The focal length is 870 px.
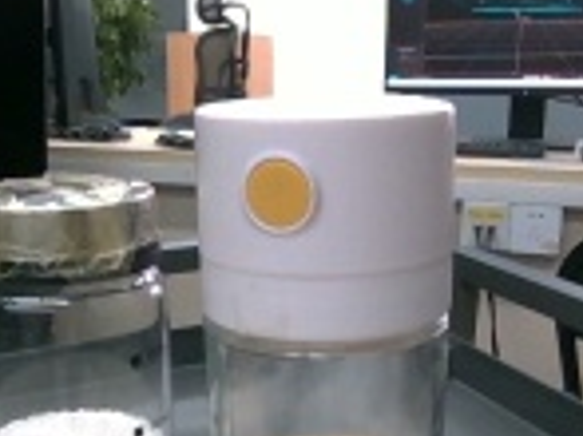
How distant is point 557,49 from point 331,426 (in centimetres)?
175.3

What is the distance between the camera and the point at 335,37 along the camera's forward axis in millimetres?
3379

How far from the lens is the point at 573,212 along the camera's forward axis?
1.542 m

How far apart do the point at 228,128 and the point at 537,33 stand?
69.24 inches

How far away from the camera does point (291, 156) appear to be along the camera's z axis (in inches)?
7.40

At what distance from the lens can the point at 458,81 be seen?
190.7 centimetres

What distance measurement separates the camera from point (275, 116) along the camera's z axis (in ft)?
0.620

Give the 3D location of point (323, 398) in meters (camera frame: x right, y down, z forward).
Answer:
(0.007, 0.043, 0.201)

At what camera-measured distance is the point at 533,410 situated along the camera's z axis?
34.5cm

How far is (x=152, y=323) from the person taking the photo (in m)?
0.251

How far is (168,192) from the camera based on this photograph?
1.765 meters

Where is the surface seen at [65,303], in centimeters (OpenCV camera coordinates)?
(-6.1, 2.3, 23.2)

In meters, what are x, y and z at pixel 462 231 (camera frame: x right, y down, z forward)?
(0.315, 0.028, 1.604)

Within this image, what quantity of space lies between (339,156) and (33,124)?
1460mm

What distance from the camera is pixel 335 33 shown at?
11.085 feet

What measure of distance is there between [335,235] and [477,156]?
1.589 metres

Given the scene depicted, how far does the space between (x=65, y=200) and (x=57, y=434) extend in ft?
0.213

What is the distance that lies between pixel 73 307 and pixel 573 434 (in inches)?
7.86
